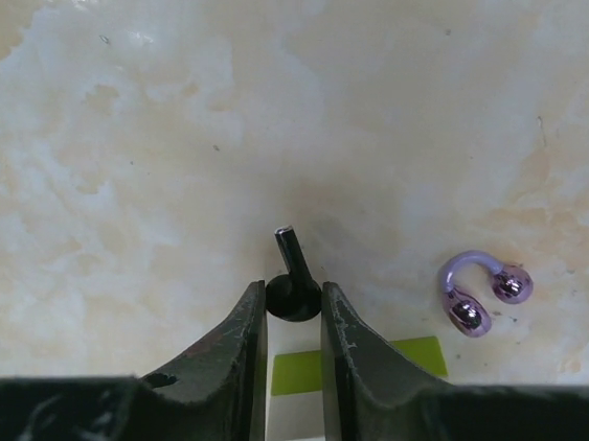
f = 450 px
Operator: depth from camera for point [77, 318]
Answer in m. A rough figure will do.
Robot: Around 0.17 meters.
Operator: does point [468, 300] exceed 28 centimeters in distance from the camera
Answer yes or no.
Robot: No.
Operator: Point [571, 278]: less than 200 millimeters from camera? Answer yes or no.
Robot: Yes.
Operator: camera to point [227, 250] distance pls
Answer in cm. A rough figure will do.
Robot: Around 15 centimeters.
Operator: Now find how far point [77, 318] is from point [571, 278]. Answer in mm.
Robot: Around 180 millimeters.
